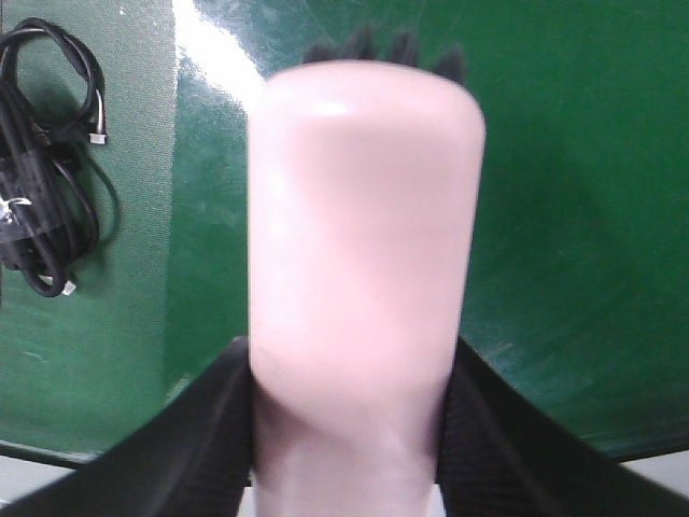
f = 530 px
[INFO] 3D distance between the point at x=310, y=399 and the broom near x=361, y=236: 3.2 centimetres.
[INFO] 3D dist the point at x=143, y=42 to the point at x=327, y=281: 20.6 centimetres.
[INFO] camera range to the broom near x=361, y=236: 8.3 centimetres.
[INFO] range to the point at x=525, y=229: 24.5 centimetres.
[INFO] distance between the point at x=525, y=229 and the point at x=199, y=494: 20.7 centimetres.
[INFO] the point at x=143, y=42 distance from viewpoint: 24.5 centimetres.
[INFO] farther target (the point at x=310, y=399, the point at x=665, y=124): The point at x=665, y=124.
[INFO] the point at x=74, y=135 farther than the point at x=199, y=494 by: 18.8 centimetres.
